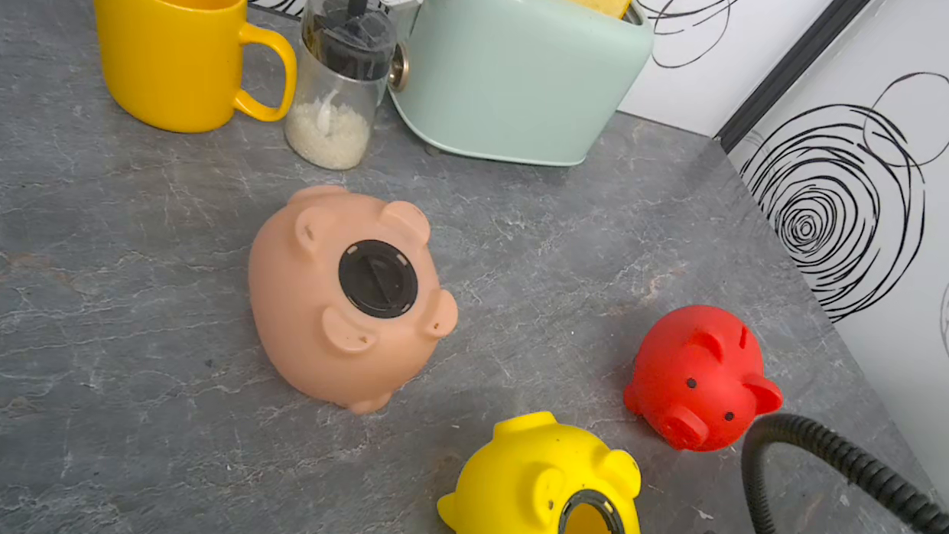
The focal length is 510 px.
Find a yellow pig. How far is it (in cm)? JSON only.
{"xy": [552, 533], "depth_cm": 25.2}
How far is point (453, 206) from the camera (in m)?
0.477
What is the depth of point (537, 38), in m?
0.426
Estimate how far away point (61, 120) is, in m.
0.338
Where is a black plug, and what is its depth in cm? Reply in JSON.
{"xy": [379, 278], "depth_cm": 28.2}
